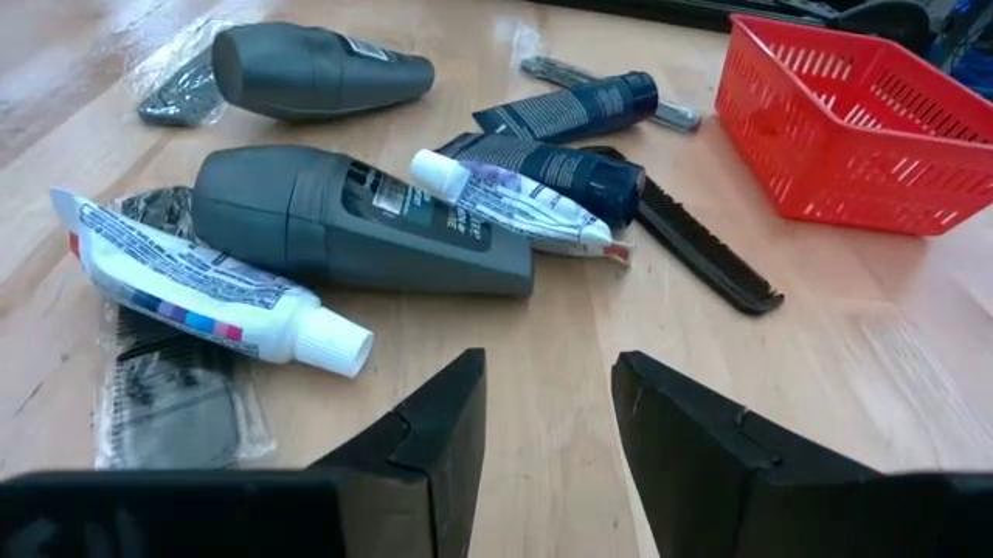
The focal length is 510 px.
the white toothpaste tube at 163,276 position wrt fingertips (cm; positive means right and down and forward) = [-10.8, -0.7, 4.0]
sideways offset of the black comb at 716,264 from fingertips (cm; count right as positive) = 8.0
the dark grey bottle at 298,72 position wrt fingertips (cm; count right and down and forward as positive) = [-10.4, -6.6, 15.4]
the black comb at 716,264 distance along gripper axis (cm) = 11.0
